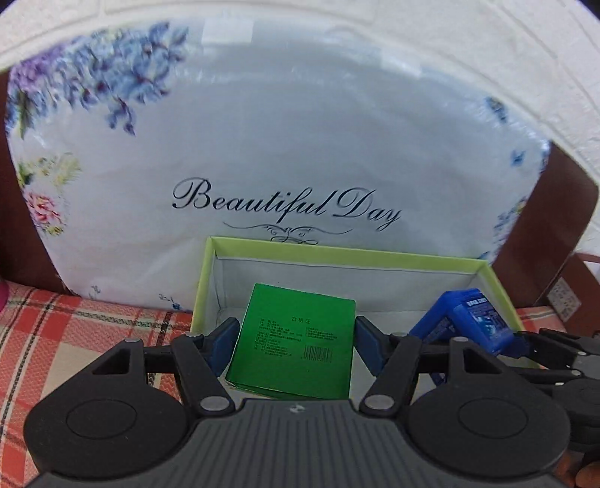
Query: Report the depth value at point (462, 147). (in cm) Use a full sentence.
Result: The range from the camera to point (462, 147) is 17.2 centimeters.
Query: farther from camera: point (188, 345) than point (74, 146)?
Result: No.
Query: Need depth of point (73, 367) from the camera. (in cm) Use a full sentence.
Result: The camera is separated from point (73, 367) by 18.0 centimeters.
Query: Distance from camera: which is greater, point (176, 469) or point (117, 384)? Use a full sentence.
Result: From the camera's viewpoint, the farther of point (176, 469) and point (117, 384) is point (117, 384).
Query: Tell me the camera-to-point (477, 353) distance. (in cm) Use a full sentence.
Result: The estimated depth of point (477, 353) from the camera is 7.8 centimeters.
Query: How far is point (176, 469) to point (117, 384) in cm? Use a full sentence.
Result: The segment joining point (176, 469) and point (117, 384) has a length of 3.6 centimeters.
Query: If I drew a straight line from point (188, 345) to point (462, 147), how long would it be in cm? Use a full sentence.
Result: The vector from point (188, 345) to point (462, 147) has a length of 21.6 centimeters.
